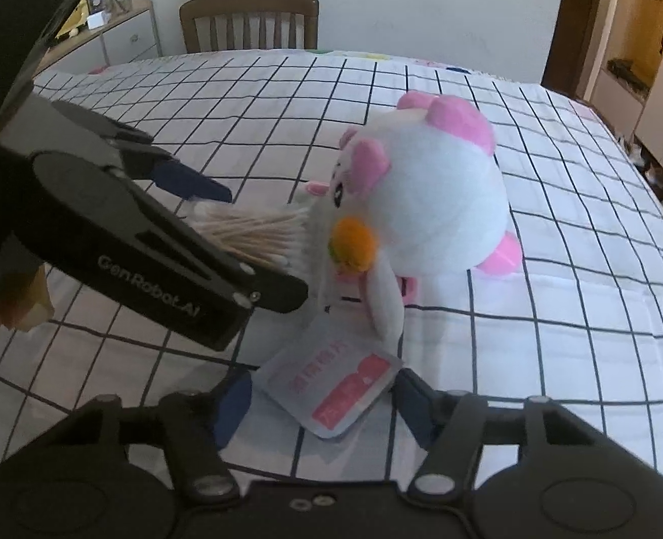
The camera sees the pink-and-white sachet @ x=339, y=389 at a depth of 6.0 in.
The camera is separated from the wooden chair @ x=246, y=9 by 34.2 in.
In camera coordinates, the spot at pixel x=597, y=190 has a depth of 10.8 in.
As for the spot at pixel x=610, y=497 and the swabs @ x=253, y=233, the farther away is the swabs @ x=253, y=233.
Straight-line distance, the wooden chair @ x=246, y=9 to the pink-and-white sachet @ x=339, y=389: 43.2 in.
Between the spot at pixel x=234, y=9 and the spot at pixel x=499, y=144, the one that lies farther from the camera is the spot at pixel x=234, y=9.
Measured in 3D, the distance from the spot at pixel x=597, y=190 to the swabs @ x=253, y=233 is 11.7 in.
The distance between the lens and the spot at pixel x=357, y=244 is 6.2 in.
